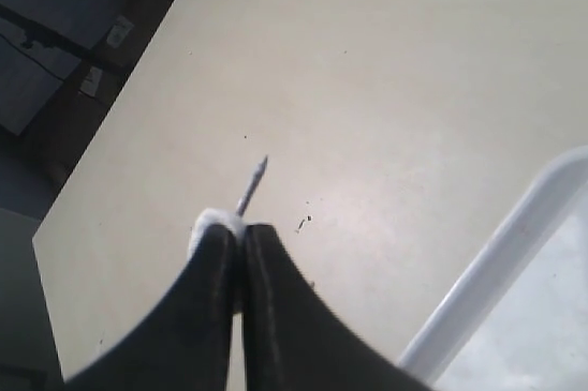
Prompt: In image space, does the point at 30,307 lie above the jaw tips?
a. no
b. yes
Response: a.

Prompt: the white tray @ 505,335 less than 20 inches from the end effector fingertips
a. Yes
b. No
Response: a.

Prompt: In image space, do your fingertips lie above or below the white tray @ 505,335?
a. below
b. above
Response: b.

